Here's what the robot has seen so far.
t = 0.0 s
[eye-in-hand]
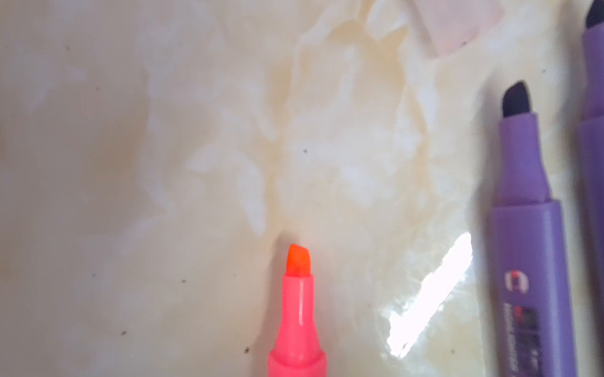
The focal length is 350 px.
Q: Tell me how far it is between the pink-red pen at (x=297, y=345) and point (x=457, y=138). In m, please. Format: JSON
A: {"estimate_m": 0.065}
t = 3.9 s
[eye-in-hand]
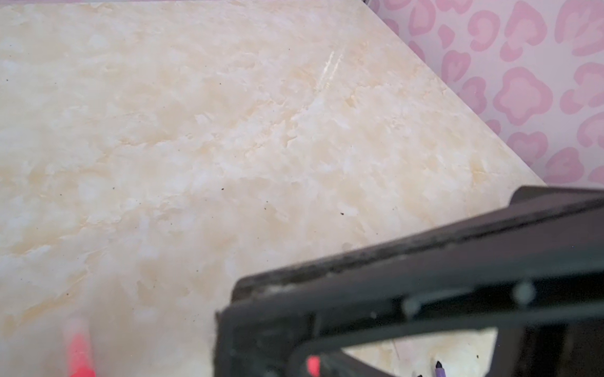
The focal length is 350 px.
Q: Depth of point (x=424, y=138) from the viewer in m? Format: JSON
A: {"estimate_m": 0.535}
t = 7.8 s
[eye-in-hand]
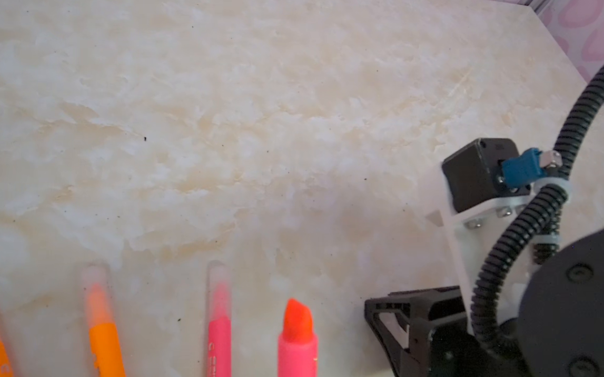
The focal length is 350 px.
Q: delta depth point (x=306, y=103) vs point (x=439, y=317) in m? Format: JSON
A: {"estimate_m": 0.185}
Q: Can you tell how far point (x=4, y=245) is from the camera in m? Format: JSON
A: {"estimate_m": 0.221}
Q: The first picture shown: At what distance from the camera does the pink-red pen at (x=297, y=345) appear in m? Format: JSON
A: {"estimate_m": 0.083}
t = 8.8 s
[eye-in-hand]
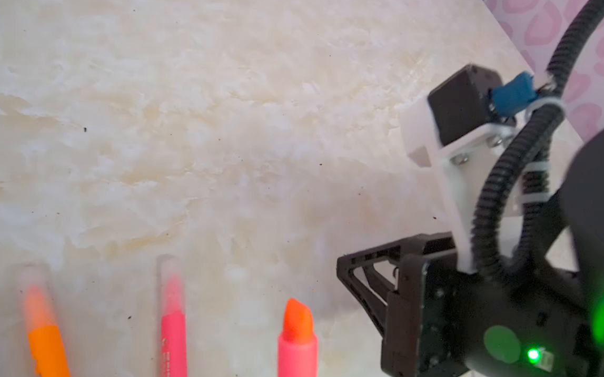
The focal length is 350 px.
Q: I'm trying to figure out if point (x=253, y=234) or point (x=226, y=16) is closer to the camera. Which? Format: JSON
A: {"estimate": "point (x=253, y=234)"}
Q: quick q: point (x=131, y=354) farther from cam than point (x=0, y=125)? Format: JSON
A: {"estimate": false}
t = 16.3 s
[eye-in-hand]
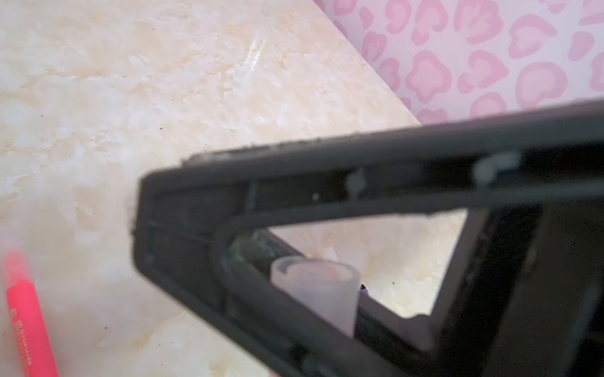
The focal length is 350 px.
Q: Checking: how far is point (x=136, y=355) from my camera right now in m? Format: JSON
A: {"estimate_m": 0.231}
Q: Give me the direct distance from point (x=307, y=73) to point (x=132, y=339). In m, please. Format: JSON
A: {"estimate_m": 0.456}
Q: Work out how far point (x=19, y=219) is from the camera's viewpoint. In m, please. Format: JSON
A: {"estimate_m": 0.246}
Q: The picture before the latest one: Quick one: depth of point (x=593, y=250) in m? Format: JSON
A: {"estimate_m": 0.081}
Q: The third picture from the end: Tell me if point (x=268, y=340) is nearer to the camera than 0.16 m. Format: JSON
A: {"estimate": false}
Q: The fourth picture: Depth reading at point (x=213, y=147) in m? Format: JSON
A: {"estimate_m": 0.313}
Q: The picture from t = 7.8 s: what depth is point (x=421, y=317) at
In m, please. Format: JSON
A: {"estimate_m": 0.189}
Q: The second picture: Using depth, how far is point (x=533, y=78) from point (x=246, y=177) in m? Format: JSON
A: {"estimate_m": 0.525}
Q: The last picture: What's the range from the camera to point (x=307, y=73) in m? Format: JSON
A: {"estimate_m": 0.584}
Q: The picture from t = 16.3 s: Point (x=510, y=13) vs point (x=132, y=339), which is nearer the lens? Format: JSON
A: {"estimate": "point (x=132, y=339)"}
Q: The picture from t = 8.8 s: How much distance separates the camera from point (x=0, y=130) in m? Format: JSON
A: {"estimate_m": 0.252}
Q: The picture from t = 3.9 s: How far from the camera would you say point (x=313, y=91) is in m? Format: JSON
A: {"estimate_m": 0.511}
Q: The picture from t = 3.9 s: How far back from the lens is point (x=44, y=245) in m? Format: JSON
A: {"estimate_m": 0.267}
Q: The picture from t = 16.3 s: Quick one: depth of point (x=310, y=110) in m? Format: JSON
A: {"estimate_m": 0.525}
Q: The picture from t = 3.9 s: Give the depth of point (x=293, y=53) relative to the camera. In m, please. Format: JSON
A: {"estimate_m": 0.553}
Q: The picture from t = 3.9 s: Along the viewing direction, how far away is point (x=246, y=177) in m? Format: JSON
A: {"estimate_m": 0.377}
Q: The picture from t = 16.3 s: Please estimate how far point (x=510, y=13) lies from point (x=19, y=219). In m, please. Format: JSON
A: {"estimate_m": 0.722}
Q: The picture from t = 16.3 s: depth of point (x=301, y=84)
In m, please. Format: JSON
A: {"estimate_m": 0.552}
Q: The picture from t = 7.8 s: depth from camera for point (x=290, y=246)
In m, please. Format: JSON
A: {"estimate_m": 0.285}
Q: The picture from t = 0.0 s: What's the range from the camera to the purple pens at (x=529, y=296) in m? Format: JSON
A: {"estimate_m": 0.084}
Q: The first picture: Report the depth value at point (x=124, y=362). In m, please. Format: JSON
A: {"estimate_m": 0.092}
